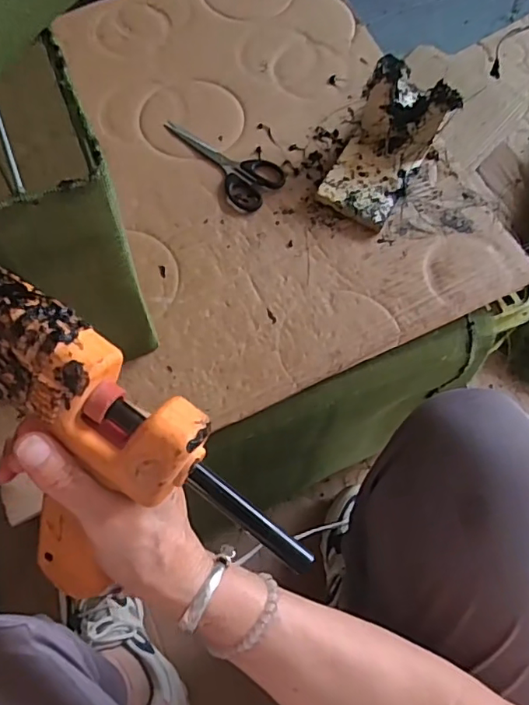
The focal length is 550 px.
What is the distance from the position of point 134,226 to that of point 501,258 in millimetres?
384

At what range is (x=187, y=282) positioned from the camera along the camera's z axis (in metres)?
0.55

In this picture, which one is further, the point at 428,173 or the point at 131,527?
the point at 428,173

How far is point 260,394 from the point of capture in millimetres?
510

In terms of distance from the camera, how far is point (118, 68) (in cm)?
65.5

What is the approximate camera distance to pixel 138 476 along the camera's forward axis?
0.24 meters

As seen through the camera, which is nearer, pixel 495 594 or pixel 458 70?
pixel 495 594

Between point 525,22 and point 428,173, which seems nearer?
point 428,173

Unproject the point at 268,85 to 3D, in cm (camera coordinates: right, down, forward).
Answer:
(0.4, -32.0, 65.5)

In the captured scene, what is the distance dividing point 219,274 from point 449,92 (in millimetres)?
284

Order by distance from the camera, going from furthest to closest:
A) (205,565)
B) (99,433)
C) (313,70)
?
(313,70) > (205,565) > (99,433)

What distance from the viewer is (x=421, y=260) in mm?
567

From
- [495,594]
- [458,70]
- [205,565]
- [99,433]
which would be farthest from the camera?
[458,70]

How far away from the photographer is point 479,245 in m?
0.58

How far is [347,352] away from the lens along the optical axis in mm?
526

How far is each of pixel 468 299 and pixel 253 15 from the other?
464 mm

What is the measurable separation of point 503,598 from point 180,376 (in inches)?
12.44

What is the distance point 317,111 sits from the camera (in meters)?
0.64

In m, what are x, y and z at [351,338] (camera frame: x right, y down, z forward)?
(0.084, -0.014, 0.532)

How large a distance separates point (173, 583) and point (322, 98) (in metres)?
0.57

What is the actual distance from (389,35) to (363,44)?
57.7 cm

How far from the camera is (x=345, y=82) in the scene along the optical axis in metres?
0.66

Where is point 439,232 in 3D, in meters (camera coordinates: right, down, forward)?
(0.187, -0.128, 0.581)
